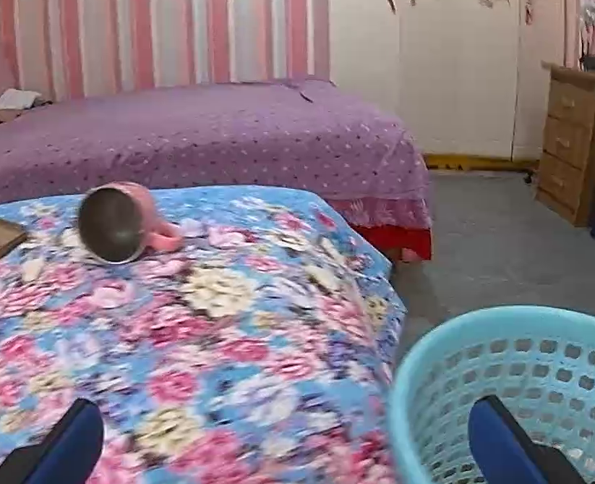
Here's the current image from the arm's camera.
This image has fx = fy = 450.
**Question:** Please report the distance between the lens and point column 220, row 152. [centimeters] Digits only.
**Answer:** 107.4

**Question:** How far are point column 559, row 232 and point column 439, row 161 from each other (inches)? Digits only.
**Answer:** 38.2

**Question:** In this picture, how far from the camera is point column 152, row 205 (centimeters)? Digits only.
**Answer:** 42.3

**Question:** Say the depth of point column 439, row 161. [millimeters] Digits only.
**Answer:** 2560

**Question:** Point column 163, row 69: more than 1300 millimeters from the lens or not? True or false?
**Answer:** True.

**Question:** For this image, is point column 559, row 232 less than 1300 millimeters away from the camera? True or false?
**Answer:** False.

